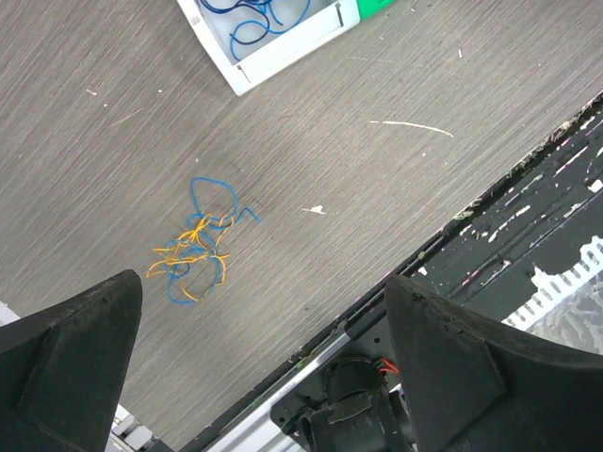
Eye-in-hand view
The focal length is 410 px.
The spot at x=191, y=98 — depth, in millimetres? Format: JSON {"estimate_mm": 379}
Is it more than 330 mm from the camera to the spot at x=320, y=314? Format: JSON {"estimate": true}
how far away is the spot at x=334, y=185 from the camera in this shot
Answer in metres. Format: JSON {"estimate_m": 0.402}
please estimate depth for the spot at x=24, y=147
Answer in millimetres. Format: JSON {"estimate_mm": 384}
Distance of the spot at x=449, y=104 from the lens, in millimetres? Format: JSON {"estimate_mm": 388}
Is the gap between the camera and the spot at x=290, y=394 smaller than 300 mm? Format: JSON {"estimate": false}
